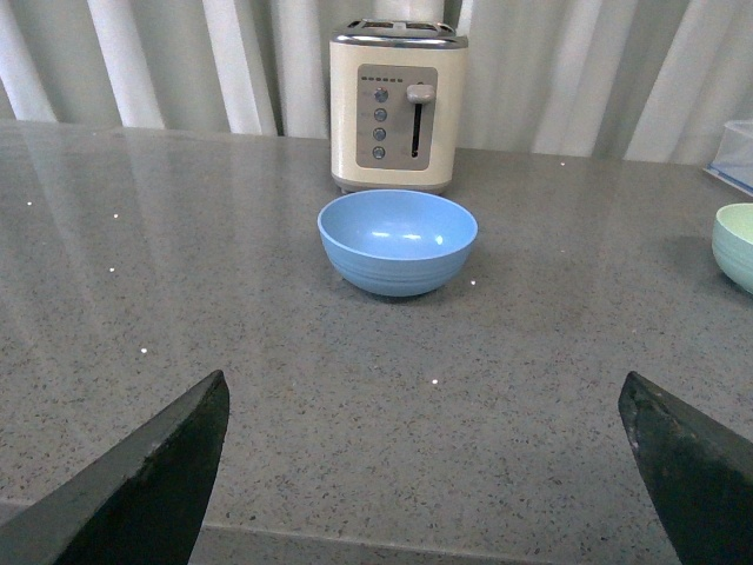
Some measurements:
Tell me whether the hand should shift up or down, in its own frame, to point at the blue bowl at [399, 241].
Down.
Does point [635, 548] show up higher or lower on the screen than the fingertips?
Lower.
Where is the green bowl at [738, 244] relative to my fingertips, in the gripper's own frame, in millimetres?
Right 304 millimetres, down 97 millimetres, forward 288 millimetres.
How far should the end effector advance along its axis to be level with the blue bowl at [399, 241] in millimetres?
Approx. 352 millimetres.
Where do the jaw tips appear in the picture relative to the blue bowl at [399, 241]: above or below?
Below.
